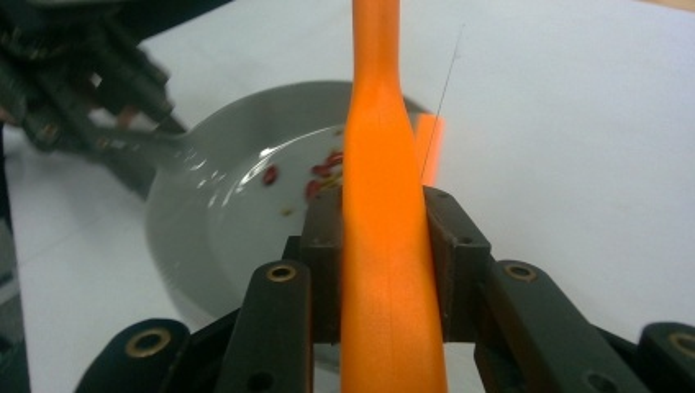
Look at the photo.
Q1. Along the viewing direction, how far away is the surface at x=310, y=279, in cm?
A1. 7.0

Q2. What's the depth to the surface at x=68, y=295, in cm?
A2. 20.8

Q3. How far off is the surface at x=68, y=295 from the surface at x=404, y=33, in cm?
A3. 32.5

